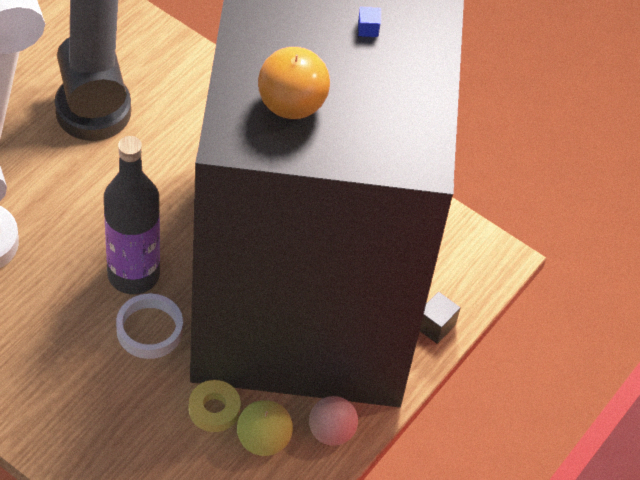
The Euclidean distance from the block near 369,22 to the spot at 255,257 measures 0.32 metres.
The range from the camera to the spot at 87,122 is 2.47 metres.
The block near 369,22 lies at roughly 1.96 metres from the camera.
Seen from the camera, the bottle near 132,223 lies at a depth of 2.20 metres.
